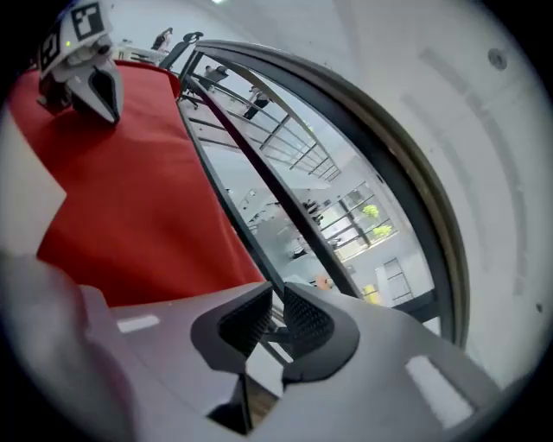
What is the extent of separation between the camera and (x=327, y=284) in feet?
16.234

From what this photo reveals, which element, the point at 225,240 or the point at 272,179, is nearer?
the point at 225,240

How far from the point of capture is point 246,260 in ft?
0.525

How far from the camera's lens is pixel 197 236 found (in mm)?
125

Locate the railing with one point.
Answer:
[258,164]

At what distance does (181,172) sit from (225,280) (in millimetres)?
150

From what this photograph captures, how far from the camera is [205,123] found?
100.7 centimetres

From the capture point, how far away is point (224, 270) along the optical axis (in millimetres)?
126

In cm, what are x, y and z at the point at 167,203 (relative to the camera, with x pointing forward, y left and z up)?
(11.5, 11.9, 1.8)

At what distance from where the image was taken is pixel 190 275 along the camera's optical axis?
0.327ft

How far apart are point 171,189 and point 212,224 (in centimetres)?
6.5

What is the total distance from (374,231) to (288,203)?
8.135 m

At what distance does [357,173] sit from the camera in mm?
6141

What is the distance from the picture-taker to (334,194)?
7044mm

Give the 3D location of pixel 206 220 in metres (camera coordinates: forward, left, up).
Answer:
(0.142, 0.084, 0.000)

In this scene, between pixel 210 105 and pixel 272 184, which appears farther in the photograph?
pixel 210 105

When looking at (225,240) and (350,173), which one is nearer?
(225,240)

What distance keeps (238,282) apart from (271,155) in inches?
91.06
